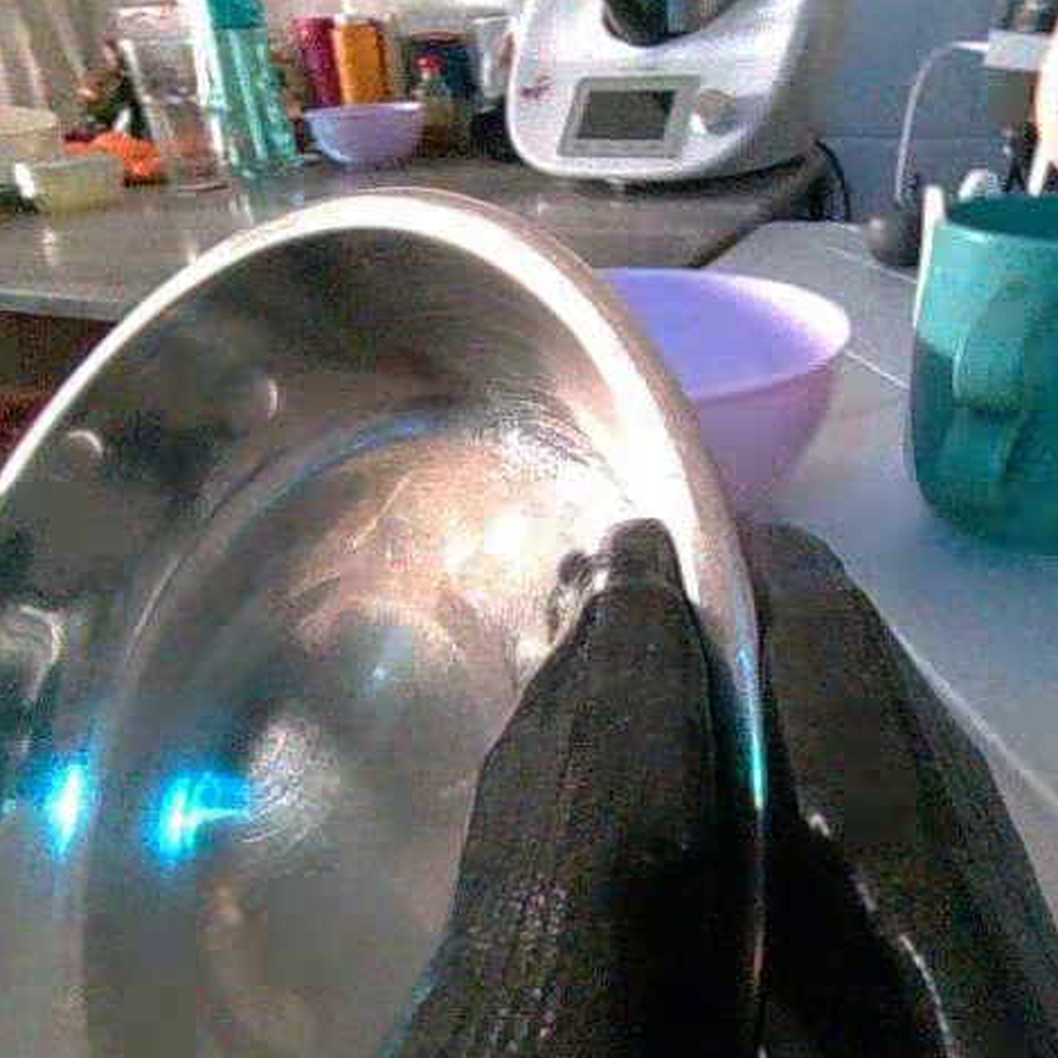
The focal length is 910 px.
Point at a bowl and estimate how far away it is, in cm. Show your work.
Location: (381, 133)
Edges: (312, 137), (423, 131)
Size in the image = sqrt((423 - 312)**2 + (137 - 131)**2) = 111 px
Physical size ~ 12.5 cm
Distance from the camera = focal length * physical size / size in the image = 910 * 12.5 / 111 = 102.5 cm
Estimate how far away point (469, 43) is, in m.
1.11
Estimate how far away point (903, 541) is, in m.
0.27
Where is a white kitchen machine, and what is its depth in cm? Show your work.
Location: (644, 77)
Edges: (512, 79), (822, 79)
Size in the image = 822 - 512 = 310 px
Physical size ~ 29.8 cm
Distance from the camera = focal length * physical size / size in the image = 910 * 29.8 / 310 = 87.5 cm
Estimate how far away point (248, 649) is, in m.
0.16
